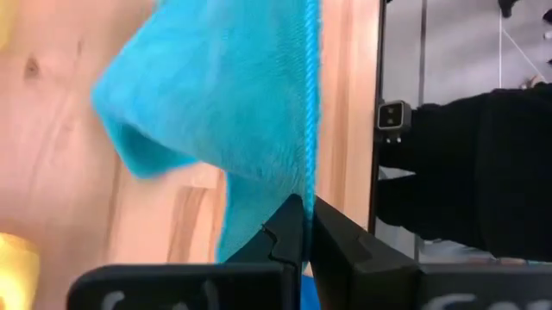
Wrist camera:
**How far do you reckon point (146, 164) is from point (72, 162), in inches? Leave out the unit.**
2.3

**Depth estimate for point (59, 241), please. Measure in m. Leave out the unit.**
0.230

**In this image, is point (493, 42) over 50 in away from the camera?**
Yep

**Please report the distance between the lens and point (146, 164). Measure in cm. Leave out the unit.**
26.8

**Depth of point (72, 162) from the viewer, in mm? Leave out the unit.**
238

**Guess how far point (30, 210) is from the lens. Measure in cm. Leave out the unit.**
22.1

